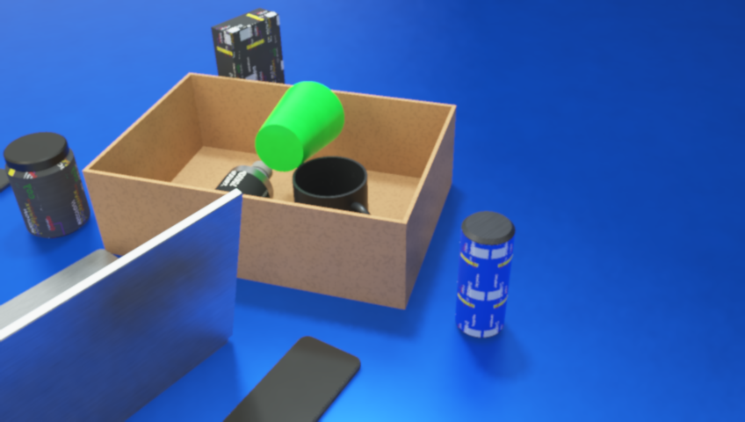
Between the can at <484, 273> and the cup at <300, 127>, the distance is eleven inches.
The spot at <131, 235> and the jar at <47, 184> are five inches apart.
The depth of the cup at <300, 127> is thirty-four inches.
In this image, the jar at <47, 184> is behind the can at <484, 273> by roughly six inches.
